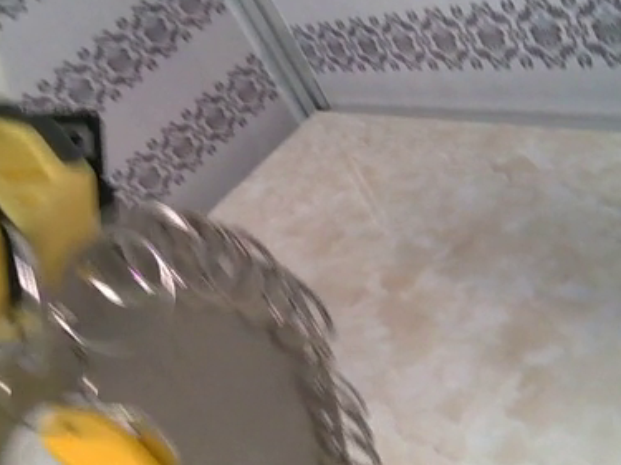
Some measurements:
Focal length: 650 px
point column 146, row 148 depth estimate: 824 mm
distance between point column 262, row 100 and point column 346, row 366: 507 mm
lens-to-point column 262, row 100 distance: 908 mm
estimated depth of point column 292, row 265: 644 mm
distance camera to point column 346, row 366: 499 mm
